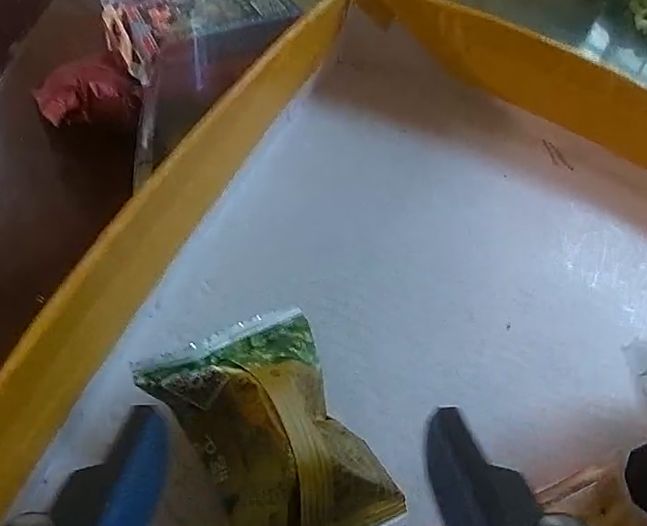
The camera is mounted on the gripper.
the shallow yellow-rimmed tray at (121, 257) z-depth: 13.5 centimetres
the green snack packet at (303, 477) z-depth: 11.6 centimetres
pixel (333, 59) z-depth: 22.3 centimetres
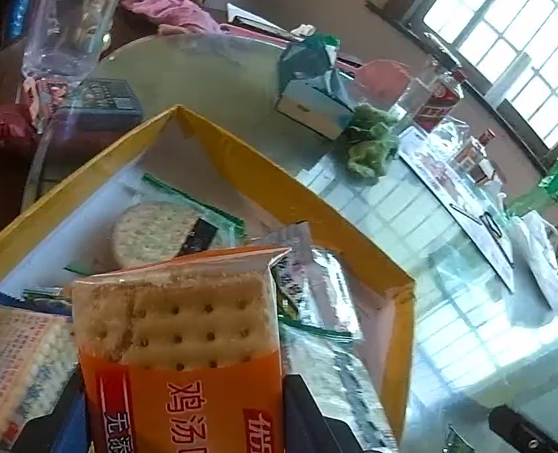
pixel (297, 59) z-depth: 49.1 centimetres
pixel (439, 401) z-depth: 33.4 centimetres
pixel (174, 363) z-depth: 9.7 centimetres
